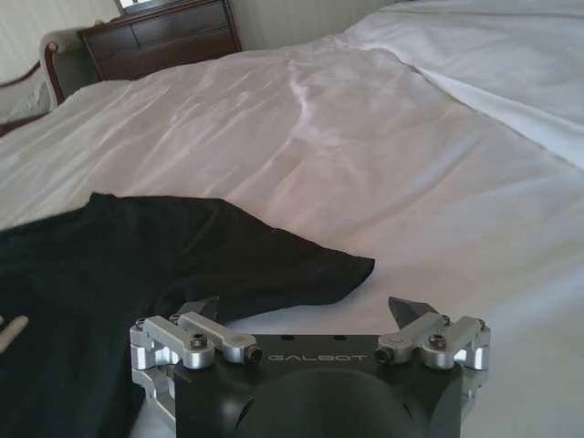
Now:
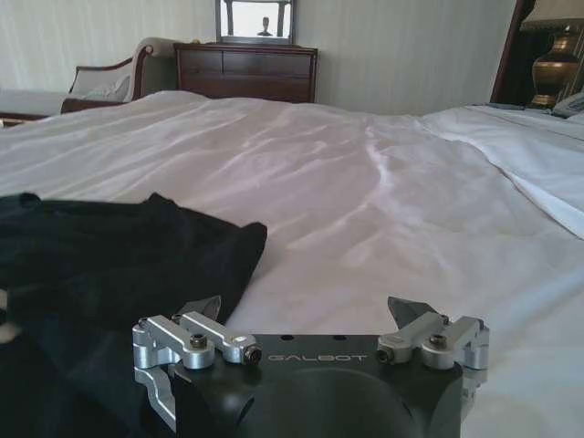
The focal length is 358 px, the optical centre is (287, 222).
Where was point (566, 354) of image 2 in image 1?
[450, 212]
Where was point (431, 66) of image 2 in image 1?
out of view
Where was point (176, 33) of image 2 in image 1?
[75, 19]
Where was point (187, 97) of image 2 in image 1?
[108, 86]
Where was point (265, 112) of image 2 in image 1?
[188, 78]
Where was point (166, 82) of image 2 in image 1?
[86, 75]
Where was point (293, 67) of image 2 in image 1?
[208, 18]
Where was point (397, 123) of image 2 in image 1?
[319, 47]
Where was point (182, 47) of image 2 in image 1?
[88, 33]
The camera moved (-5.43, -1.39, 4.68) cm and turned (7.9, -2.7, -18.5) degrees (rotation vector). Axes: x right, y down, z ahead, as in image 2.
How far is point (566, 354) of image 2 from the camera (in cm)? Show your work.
Same point in image 1: (450, 212)
Lens distortion: small
Corrected for the turn = (450, 212) rotated by (-7.9, 2.7, 18.5) degrees = (460, 318)
Shift in x = 460 - 566 = -106 px
Pixels from centre = 460 - 287 = 173 px
Depth = (focal length × move right - pixels from centre × move ahead) / shift = (358 × (-5.43) - 173 × 4.68) / (-106) = (-1943.94 - 809.64) / (-106) = -2753.58 / (-106) = 26.0 cm
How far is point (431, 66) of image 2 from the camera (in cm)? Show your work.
Same point in image 1: out of view, so can't triangulate
Estimated depth ≈ 297.8 cm
